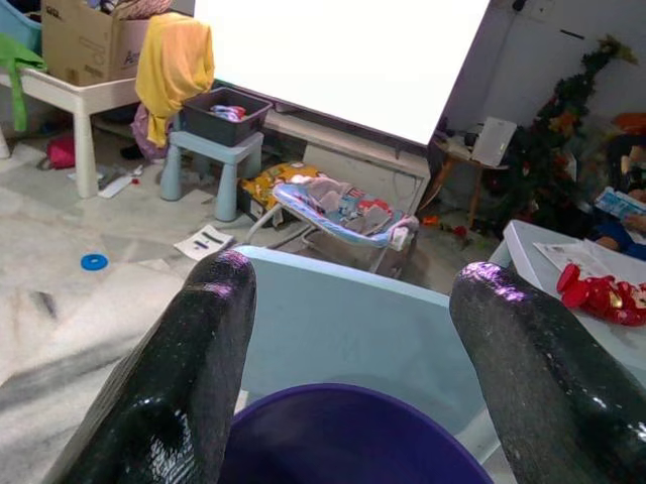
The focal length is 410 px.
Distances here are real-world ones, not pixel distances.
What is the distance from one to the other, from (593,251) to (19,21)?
1.882m

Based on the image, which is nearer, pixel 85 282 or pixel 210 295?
pixel 210 295

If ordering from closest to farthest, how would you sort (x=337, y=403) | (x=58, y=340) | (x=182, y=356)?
(x=182, y=356)
(x=337, y=403)
(x=58, y=340)

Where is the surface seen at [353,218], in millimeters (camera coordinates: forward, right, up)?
(1516, 103, 88)

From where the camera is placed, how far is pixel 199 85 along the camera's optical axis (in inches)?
59.12

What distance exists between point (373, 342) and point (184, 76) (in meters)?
1.286

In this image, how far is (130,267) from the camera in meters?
1.251

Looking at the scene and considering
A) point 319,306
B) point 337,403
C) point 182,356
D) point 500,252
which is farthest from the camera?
point 500,252

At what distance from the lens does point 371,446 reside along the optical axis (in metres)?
0.410

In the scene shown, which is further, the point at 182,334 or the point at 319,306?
the point at 319,306

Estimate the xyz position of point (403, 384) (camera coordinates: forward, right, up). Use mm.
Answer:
(503, 95, -176)

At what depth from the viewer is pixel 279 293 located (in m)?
0.459

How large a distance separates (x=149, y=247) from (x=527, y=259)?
1.133 meters

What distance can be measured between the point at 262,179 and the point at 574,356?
5.329 ft

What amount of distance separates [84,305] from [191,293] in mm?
1209

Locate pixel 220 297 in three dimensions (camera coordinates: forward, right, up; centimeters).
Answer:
(7.4, -1.9, -1.0)

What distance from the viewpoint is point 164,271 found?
50.26 inches

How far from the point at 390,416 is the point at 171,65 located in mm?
1341

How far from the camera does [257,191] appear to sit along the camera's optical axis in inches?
61.59

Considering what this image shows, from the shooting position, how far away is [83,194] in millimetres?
1464

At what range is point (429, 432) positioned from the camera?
37.7 cm

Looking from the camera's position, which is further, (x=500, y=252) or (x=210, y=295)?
(x=500, y=252)

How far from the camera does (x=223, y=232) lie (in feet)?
4.959
